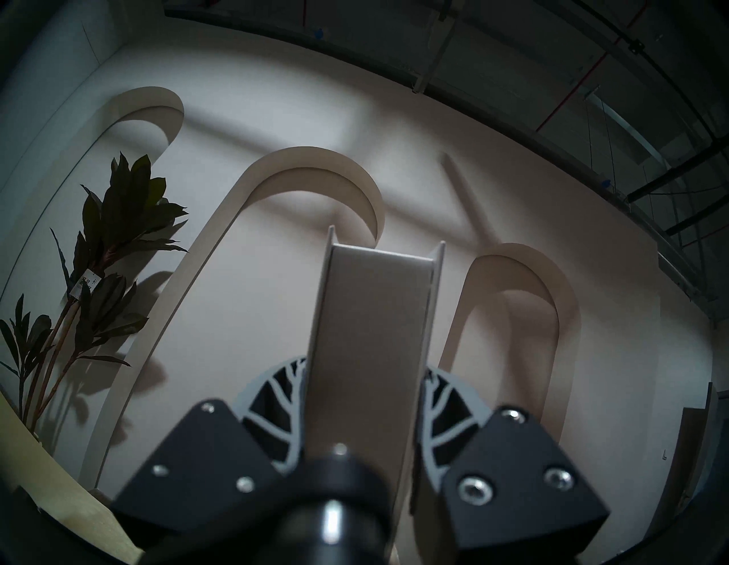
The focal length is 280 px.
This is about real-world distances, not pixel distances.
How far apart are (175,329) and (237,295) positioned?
1.150 feet

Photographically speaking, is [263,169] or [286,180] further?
[286,180]

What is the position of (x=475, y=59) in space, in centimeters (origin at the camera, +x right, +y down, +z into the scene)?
(142.6, -276.0, 298.5)

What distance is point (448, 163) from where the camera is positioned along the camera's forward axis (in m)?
1.641

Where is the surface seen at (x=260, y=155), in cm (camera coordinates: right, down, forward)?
(-53.9, -68.8, 144.1)

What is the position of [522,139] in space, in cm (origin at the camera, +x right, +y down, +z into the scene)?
(115.6, -102.7, 181.7)

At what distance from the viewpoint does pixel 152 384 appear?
1216 millimetres

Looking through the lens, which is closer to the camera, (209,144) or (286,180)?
(209,144)

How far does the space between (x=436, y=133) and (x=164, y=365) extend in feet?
6.692

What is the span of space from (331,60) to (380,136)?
772mm

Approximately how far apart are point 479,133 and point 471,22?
2.265 metres

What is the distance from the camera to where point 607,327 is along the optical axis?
4.873 feet

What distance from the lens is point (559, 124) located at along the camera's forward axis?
312.7cm

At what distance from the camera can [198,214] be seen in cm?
128.8

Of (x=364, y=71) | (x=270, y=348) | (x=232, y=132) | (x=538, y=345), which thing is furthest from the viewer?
(x=364, y=71)

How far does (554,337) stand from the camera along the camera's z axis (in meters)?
1.622

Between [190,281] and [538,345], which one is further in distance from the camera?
[538,345]

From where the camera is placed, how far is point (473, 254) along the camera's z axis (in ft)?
4.855

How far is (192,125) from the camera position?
143.5 cm

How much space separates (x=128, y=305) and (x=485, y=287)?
1879 millimetres

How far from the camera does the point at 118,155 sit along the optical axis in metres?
1.506

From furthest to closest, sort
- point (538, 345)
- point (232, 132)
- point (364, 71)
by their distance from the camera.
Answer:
point (364, 71)
point (538, 345)
point (232, 132)

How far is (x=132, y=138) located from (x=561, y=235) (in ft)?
9.397
